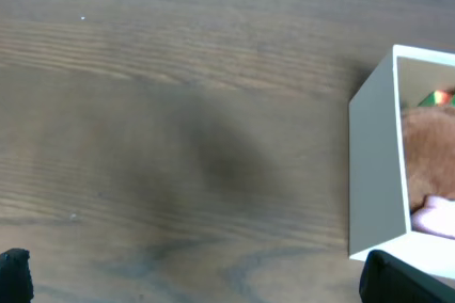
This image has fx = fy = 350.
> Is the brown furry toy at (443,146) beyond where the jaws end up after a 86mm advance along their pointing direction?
yes
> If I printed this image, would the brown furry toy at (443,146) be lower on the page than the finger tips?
no
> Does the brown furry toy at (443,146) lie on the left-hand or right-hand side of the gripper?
right
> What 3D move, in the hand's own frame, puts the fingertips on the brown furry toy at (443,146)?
212mm right, 56mm down, 189mm forward
